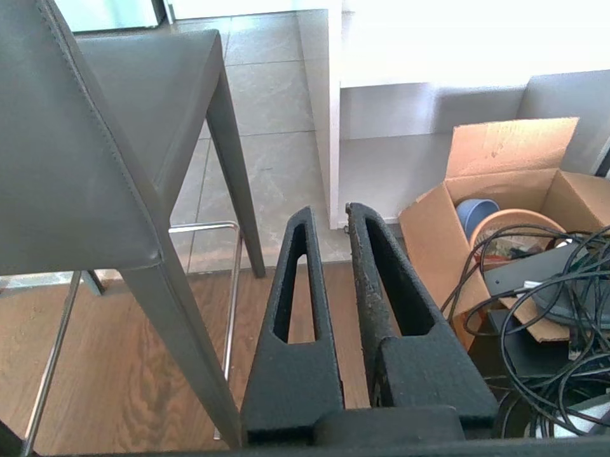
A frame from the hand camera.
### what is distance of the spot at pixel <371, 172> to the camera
Measured from the camera, the spot at pixel <371, 172> is 1.043 m away.

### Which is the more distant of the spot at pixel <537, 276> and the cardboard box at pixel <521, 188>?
Of the spot at pixel <537, 276> and the cardboard box at pixel <521, 188>, the more remote from the camera is the cardboard box at pixel <521, 188>.

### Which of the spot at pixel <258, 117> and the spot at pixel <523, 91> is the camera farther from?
Of the pair the spot at pixel <258, 117> and the spot at pixel <523, 91>, the one farther out is the spot at pixel <258, 117>.

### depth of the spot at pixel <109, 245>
The picture puts the spot at pixel <109, 245> at a depth of 0.306 m.

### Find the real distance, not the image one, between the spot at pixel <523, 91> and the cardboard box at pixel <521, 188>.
A string stretched from the spot at pixel <523, 91> to the cardboard box at pixel <521, 188> would measure 0.372 m.

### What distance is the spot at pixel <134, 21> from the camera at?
The spot at pixel <134, 21> has a depth from the camera of 2.188 m.

